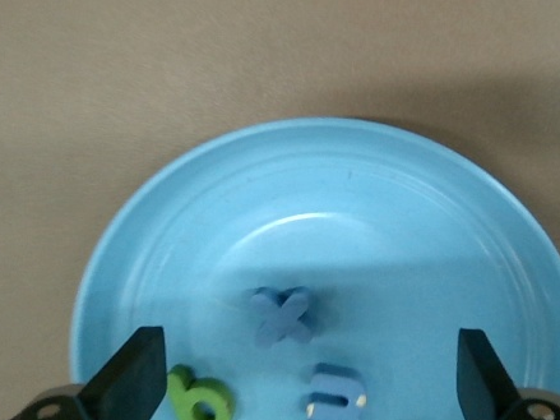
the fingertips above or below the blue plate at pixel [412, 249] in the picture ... Below
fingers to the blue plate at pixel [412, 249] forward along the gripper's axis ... 0.04 m
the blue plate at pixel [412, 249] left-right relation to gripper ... Right
